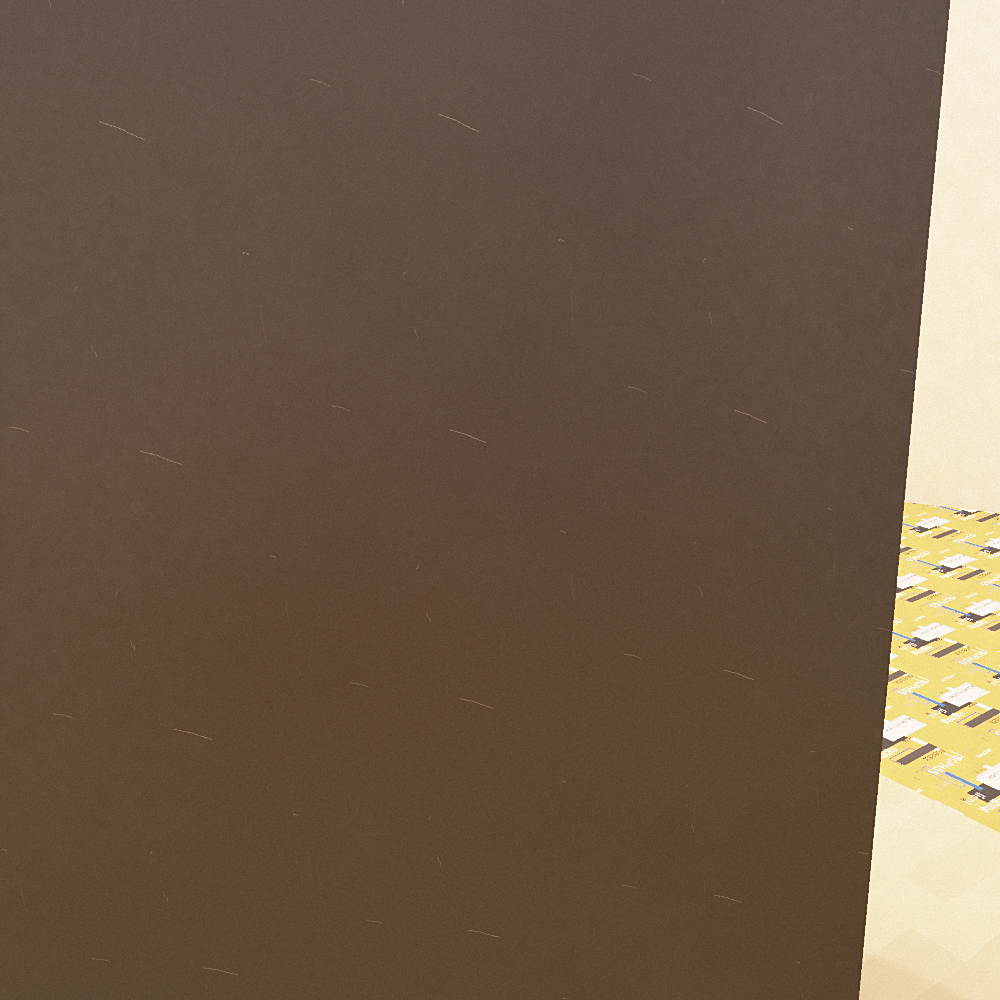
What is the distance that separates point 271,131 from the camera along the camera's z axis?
27.4 cm

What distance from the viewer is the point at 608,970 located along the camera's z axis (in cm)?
36.7

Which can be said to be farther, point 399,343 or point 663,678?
point 663,678

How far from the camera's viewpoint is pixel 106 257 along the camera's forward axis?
0.904ft

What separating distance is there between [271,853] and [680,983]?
14.1 centimetres

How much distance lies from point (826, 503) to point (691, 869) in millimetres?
122

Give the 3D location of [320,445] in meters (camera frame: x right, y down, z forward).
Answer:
(-0.046, -0.014, 0.299)

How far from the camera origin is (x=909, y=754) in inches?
76.28

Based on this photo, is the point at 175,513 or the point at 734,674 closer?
the point at 175,513

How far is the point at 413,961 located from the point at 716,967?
9.9cm

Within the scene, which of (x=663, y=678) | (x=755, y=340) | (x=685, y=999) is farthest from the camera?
(x=685, y=999)

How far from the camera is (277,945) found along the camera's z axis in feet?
1.122

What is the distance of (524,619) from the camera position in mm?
325

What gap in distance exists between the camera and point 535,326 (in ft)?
0.983

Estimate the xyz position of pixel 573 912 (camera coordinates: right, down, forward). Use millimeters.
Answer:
(23, 126, 358)

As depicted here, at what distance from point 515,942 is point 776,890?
0.085 metres

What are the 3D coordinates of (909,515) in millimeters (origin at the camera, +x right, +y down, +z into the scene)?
(1074, 41, 3066)

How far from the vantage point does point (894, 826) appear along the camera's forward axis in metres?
0.636

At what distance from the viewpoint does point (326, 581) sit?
1.018ft

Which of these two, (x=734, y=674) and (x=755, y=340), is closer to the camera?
(x=755, y=340)

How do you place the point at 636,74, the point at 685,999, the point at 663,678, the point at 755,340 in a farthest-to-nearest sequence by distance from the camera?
the point at 685,999
the point at 663,678
the point at 755,340
the point at 636,74

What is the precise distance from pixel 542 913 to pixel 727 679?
92mm

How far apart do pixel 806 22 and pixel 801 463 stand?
0.375 feet
